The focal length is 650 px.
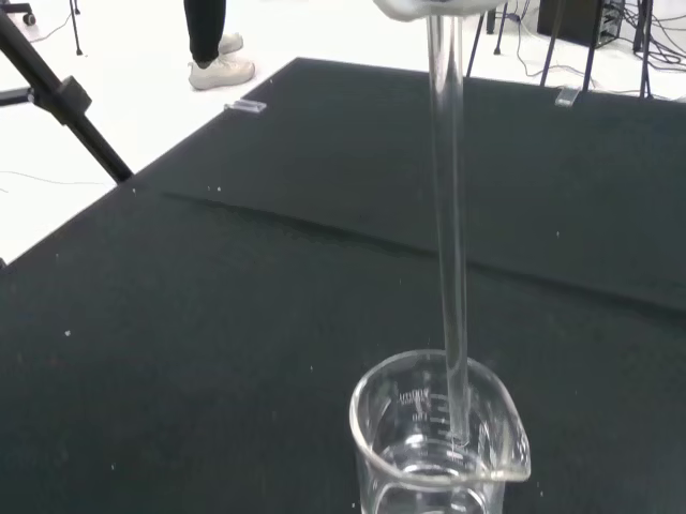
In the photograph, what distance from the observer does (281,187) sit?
0.601 meters

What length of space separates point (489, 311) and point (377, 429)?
0.182 metres

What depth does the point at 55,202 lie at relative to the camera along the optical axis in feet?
6.640

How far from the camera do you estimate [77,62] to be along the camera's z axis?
2.968 metres

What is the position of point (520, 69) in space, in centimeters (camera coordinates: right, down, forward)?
(67.3, -73.2, 254.6)

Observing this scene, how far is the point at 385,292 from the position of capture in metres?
0.478

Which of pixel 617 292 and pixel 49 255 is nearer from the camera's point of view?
pixel 617 292

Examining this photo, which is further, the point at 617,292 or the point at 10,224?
the point at 10,224

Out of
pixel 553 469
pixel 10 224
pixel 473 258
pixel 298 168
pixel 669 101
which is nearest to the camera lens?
pixel 553 469

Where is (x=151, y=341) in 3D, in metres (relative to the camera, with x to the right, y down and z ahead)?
(-0.134, 0.058, 0.454)

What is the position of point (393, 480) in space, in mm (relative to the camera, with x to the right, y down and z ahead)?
(18, 85, 252)

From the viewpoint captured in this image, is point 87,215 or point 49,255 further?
point 87,215

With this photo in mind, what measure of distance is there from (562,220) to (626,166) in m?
0.108

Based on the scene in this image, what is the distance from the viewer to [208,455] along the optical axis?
0.377 meters

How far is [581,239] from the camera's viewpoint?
1.685ft

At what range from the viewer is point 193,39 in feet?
8.132

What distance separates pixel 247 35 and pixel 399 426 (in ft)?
9.923

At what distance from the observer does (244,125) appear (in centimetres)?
70.7

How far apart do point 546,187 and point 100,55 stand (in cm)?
291.8

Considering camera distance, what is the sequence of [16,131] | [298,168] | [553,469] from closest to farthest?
[553,469] < [298,168] < [16,131]

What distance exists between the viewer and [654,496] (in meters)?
0.341

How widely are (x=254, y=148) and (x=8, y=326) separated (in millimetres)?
291

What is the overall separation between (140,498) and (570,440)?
0.239m
